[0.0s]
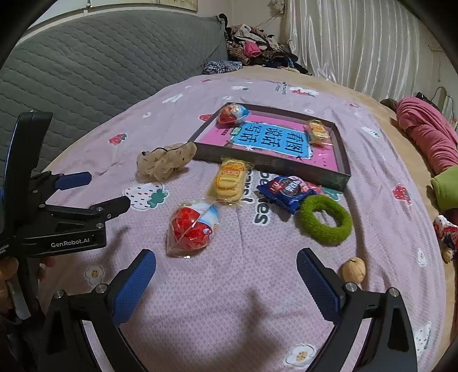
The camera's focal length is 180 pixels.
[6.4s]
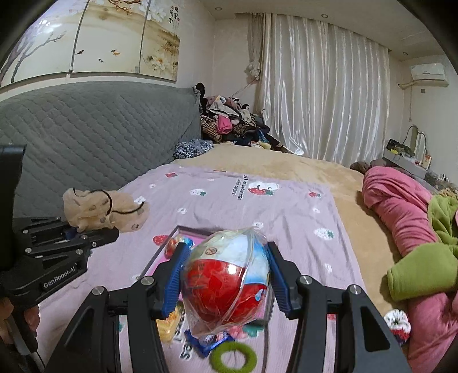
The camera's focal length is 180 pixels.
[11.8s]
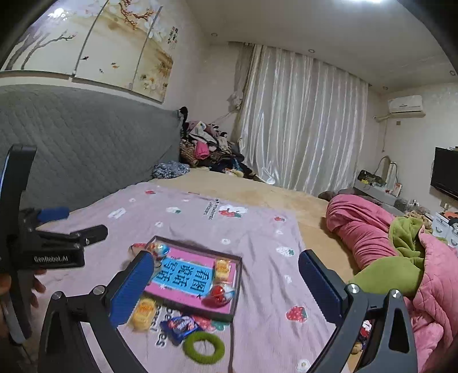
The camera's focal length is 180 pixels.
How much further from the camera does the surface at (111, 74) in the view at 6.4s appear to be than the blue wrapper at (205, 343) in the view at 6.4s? 50.6 centimetres
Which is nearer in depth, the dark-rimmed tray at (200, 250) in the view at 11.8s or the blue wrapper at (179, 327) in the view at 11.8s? the blue wrapper
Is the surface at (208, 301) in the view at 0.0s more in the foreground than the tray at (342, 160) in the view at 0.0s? yes
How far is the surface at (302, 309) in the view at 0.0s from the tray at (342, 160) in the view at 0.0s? 28.6 centimetres
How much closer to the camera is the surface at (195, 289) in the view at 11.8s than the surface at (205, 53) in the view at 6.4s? 143.1 centimetres
